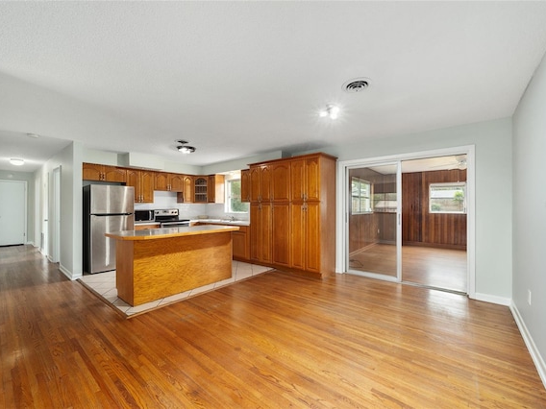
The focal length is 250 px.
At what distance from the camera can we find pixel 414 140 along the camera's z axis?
12.7ft

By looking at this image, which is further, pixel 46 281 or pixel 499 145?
pixel 46 281

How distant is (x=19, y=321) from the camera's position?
272cm

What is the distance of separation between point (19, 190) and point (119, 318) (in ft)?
27.2

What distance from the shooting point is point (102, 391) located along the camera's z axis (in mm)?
1692

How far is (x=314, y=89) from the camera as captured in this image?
241cm

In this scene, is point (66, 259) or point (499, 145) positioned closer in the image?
point (499, 145)

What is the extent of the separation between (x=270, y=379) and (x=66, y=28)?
2.76m

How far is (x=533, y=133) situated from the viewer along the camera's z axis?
7.08 ft

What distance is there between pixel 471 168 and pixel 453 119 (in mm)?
739

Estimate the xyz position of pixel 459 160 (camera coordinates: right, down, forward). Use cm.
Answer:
(455, -107, 604)

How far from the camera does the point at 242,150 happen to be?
16.7ft

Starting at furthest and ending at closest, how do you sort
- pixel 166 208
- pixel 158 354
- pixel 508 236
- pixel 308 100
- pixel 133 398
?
pixel 166 208
pixel 508 236
pixel 308 100
pixel 158 354
pixel 133 398

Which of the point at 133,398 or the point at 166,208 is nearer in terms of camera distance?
the point at 133,398

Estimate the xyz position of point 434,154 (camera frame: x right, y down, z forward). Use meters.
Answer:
(2.43, -0.76, 3.71)

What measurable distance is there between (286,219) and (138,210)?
3.52 meters

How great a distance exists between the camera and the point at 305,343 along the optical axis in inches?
90.4

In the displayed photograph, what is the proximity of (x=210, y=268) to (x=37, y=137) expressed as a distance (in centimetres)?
360

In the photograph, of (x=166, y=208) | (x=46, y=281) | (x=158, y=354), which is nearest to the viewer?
(x=158, y=354)

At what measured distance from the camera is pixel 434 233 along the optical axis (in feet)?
24.6

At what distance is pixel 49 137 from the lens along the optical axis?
410cm

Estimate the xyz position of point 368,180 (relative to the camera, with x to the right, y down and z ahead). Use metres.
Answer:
(1.81, -0.45, 4.68)

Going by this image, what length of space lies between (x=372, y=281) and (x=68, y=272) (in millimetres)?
5438
